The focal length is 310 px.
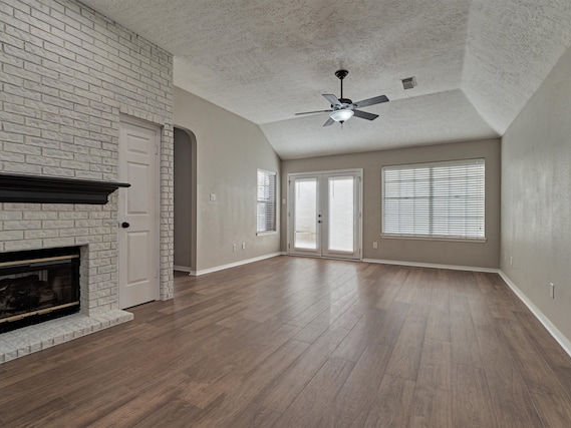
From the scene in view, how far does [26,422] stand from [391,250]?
21.4 ft

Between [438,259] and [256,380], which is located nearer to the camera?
[256,380]

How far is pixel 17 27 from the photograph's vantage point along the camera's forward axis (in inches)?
98.7

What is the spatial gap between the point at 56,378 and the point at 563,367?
3.57 meters

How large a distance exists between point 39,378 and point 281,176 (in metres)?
6.65

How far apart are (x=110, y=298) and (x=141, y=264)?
1.85 ft

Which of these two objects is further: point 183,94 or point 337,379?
point 183,94

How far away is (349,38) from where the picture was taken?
3492 mm

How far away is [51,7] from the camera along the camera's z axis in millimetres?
2730

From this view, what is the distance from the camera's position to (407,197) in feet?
22.4

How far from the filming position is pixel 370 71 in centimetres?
431

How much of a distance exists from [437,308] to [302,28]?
3488 mm

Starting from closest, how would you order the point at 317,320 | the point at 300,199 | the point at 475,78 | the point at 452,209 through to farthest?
the point at 317,320, the point at 475,78, the point at 452,209, the point at 300,199

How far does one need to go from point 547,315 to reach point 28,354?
183 inches

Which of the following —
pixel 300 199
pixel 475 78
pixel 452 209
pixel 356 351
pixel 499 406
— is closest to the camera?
pixel 499 406

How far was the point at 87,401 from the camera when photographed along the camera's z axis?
180 centimetres

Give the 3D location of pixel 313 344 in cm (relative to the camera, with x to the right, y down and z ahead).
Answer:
(23, 111, 266)

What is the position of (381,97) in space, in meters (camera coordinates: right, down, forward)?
(1.10, -1.33, 3.64)

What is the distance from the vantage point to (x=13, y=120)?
2483mm

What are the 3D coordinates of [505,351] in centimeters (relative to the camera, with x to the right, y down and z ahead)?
(178, 111, 262)

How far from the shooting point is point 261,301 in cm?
389

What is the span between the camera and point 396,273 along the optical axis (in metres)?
5.86

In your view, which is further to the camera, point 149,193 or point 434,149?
point 434,149
